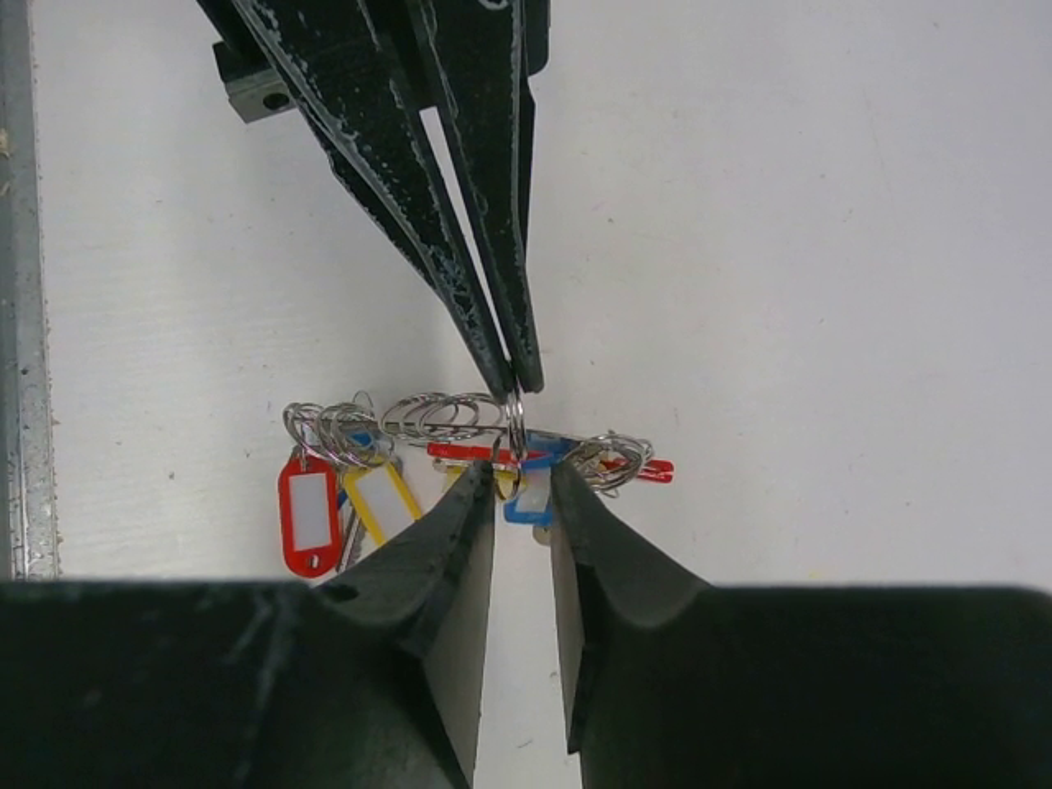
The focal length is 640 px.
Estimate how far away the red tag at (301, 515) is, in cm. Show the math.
True span ≈ 2.2 cm
Opposite edges: (281, 517), (337, 513)
Span in the image = sqrt((337 - 281)^2 + (517 - 513)^2) = 56 px
Distance = focal length * true span / span in the image = 640 * 2.2 / 56 = 25.1 cm
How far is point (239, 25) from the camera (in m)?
0.139
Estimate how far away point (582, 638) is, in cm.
8.0
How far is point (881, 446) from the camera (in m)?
0.354
